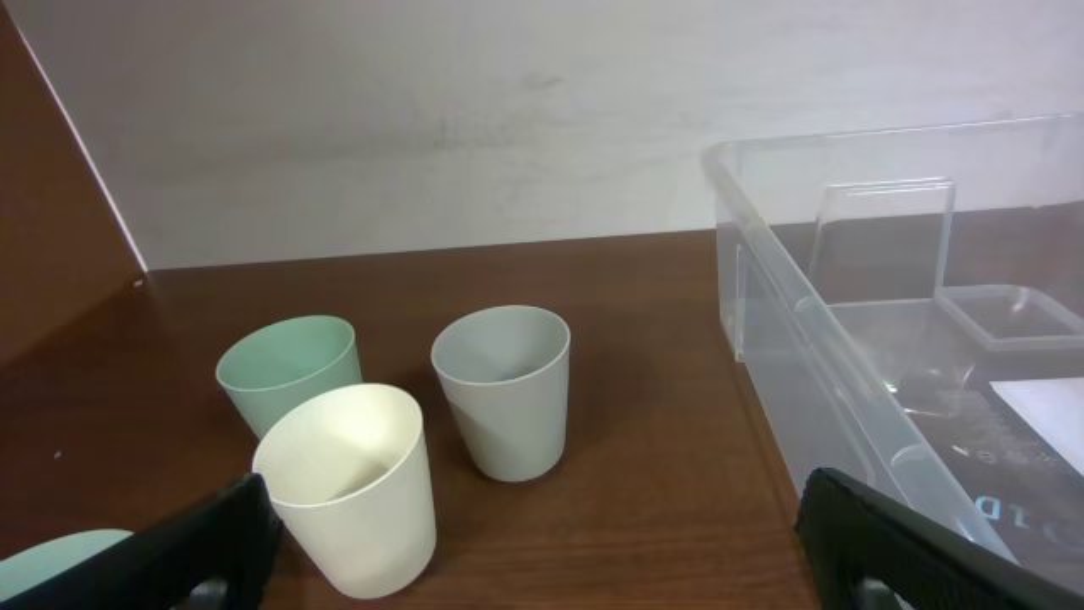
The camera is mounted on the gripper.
A grasp on the grey cup at (502, 348) requires a jaw opening of about 2.5 inches.
Comparing the container at (901, 231) and the mint cup at (292, 361), the more distant object is the container.
Physically, the grey cup at (502, 348) is about 4.0 inches in length.
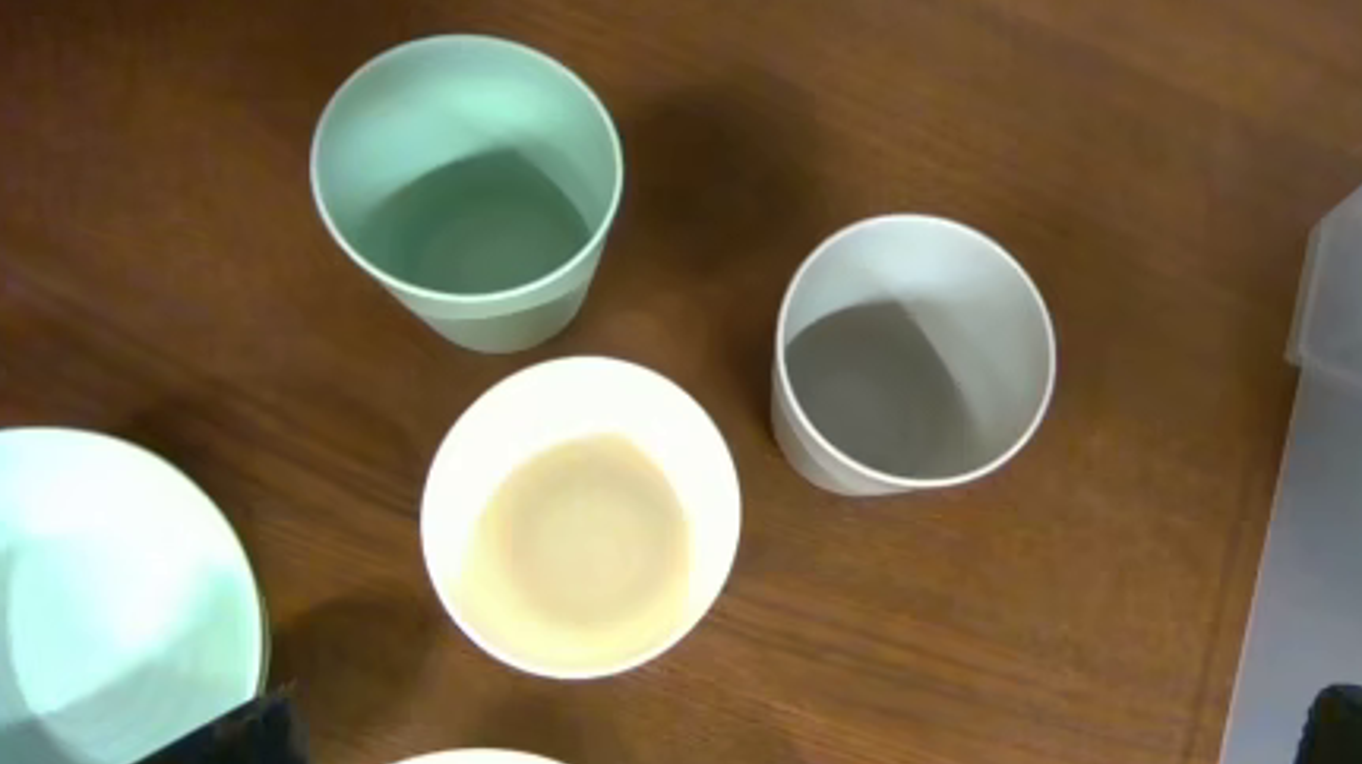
A grasp on the pale green cup requires a jaw opening of about 3.2 inches.
